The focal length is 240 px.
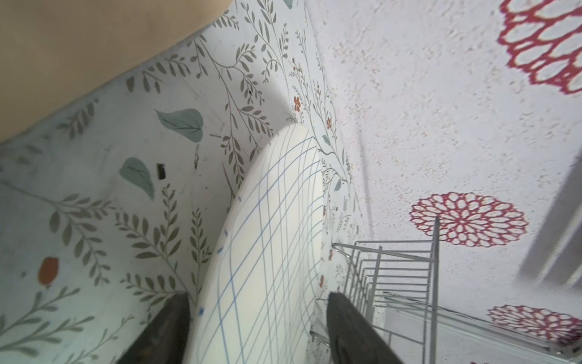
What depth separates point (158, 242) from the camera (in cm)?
12.3

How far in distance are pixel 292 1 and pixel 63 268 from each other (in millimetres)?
265

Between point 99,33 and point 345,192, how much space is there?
382mm

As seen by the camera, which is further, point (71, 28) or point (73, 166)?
point (73, 166)

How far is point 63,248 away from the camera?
0.09m

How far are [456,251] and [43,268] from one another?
69.4 centimetres

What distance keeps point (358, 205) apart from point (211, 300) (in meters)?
0.43

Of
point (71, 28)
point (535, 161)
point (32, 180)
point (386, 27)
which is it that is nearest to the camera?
point (71, 28)

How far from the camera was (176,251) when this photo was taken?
0.438 feet

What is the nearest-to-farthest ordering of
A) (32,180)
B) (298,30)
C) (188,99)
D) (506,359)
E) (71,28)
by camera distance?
(71,28)
(32,180)
(188,99)
(298,30)
(506,359)

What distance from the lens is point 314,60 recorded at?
0.938ft

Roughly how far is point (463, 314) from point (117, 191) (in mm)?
987

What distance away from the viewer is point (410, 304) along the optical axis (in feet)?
2.85

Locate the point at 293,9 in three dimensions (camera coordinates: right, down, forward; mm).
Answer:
(1, -162, 237)

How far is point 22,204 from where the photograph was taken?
75 millimetres

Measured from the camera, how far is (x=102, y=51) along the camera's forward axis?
63mm

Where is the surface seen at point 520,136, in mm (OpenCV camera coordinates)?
(293, -57, 355)

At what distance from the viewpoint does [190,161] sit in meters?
0.14

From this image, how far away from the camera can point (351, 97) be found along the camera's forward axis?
15.08 inches

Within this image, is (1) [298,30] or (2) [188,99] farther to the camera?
(1) [298,30]

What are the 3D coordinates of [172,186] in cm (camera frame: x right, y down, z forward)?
(-6.7, 0.2, 12.8)

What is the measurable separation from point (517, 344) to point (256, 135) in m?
0.95

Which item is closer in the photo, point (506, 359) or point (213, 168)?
point (213, 168)
